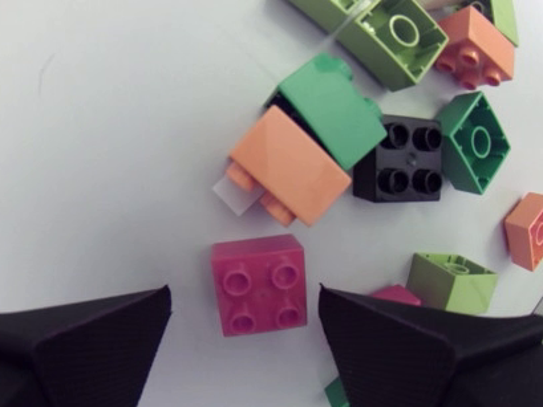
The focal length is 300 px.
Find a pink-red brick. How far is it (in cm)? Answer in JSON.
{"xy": [259, 281], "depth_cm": 10.0}
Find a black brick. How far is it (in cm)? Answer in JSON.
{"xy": [402, 159], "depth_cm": 9.7}
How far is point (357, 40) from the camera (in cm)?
9.1
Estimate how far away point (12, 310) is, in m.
0.118
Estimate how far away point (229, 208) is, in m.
0.115
